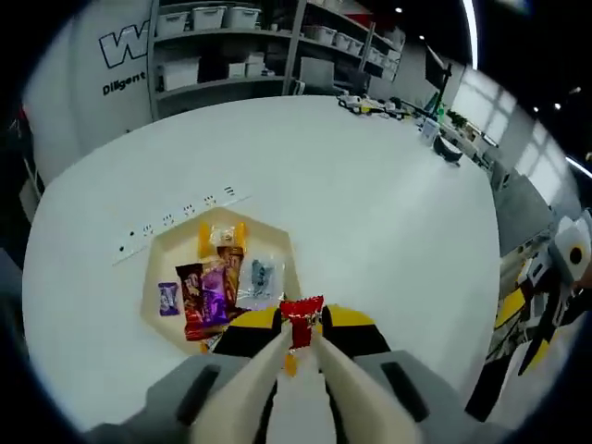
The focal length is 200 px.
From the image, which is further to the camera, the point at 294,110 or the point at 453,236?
the point at 294,110

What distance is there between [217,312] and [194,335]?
0.149 ft

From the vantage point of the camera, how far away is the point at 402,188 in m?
0.457

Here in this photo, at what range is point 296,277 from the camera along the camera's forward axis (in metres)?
0.224

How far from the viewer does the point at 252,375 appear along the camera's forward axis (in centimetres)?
4.5

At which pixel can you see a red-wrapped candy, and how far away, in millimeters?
(302, 313), 120 millimeters

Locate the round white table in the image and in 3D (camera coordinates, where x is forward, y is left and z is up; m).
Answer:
[370, 203], at (0.388, -0.147, 0.036)

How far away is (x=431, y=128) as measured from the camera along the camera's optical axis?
2.533 feet

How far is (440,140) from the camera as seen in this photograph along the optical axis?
75.3 cm

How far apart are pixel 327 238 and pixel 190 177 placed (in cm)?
30.2

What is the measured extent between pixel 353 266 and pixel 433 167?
63.3cm

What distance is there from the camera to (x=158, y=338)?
16.1 centimetres

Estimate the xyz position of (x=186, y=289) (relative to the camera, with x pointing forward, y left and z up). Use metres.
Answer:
(0.196, 0.136, -0.082)

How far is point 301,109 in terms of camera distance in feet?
2.449

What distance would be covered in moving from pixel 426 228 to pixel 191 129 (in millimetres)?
720

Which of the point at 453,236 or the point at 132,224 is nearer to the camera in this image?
the point at 132,224

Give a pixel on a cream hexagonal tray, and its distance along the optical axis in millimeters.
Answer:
(157, 269), 206 millimeters

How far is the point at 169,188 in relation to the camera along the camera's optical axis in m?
0.325

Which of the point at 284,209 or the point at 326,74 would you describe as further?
the point at 326,74

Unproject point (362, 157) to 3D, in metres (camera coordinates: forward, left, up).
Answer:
(0.522, -0.179, 0.183)
